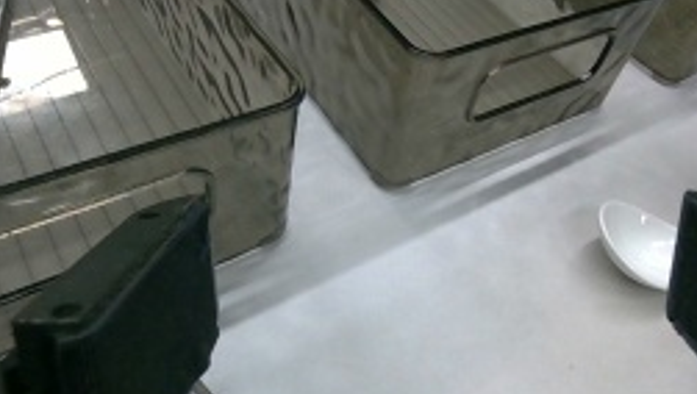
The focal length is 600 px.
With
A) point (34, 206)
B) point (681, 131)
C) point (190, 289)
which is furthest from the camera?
point (681, 131)

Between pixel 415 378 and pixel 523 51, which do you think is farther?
pixel 523 51

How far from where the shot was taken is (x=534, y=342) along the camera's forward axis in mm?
228

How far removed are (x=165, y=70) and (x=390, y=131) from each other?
0.122 meters

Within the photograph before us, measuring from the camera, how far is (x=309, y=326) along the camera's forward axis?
22.2cm

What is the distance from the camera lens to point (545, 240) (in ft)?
0.854

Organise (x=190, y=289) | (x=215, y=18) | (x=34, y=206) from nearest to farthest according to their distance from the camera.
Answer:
1. (x=190, y=289)
2. (x=34, y=206)
3. (x=215, y=18)

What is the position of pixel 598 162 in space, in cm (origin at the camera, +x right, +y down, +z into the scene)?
(12.7, -1.8, 29.6)

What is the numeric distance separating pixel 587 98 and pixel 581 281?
0.107 metres

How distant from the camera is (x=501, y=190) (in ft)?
0.904

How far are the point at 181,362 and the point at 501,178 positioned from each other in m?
0.218

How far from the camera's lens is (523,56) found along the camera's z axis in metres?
0.237

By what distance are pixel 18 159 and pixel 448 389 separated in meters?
0.192

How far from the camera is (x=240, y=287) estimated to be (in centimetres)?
22.9

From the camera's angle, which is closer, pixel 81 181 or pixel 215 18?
pixel 81 181

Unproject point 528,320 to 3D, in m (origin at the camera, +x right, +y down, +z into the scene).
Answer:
(0.071, 0.049, 0.234)

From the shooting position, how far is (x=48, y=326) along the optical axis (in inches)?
2.58

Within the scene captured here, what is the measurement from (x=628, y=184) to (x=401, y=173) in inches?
4.70

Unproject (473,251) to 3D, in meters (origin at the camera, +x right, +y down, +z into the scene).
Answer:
(0.053, 0.023, 0.252)

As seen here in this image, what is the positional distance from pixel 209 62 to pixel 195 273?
18.2cm

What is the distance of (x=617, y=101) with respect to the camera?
33.0cm

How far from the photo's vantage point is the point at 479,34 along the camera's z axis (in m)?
0.349
